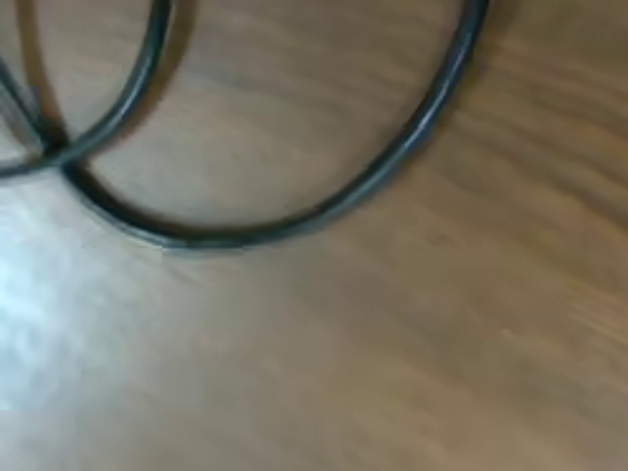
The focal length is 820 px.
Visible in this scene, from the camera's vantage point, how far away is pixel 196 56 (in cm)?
24.1

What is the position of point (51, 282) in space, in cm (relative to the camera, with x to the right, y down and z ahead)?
(-8.4, 1.5, 27.8)

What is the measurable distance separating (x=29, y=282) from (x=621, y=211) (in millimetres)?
190

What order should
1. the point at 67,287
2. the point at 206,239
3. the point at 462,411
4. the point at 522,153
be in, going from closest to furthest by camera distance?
the point at 522,153
the point at 462,411
the point at 206,239
the point at 67,287

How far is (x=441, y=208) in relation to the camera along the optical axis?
0.219 m

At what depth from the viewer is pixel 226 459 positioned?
0.866ft

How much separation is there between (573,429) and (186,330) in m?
0.120

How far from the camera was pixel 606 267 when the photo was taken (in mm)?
204

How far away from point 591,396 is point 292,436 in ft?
0.298

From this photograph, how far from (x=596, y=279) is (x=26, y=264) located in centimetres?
18.3

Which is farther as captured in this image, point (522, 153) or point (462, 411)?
point (462, 411)

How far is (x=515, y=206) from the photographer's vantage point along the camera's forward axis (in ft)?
0.692

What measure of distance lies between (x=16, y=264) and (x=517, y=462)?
17.3cm

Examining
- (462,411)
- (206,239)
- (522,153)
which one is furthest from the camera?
(206,239)

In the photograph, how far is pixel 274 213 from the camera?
0.240 meters

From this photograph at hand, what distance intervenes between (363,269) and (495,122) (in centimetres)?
5.6

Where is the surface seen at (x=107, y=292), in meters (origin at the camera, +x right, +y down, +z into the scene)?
(-0.065, 0.018, 0.270)

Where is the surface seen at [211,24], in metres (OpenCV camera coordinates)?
(-0.029, -0.060, 0.237)

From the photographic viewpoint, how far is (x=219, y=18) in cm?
23.6

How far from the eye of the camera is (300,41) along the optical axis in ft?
0.745

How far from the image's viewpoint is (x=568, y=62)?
0.199 metres

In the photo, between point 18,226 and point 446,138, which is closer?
point 446,138

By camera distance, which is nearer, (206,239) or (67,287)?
(206,239)
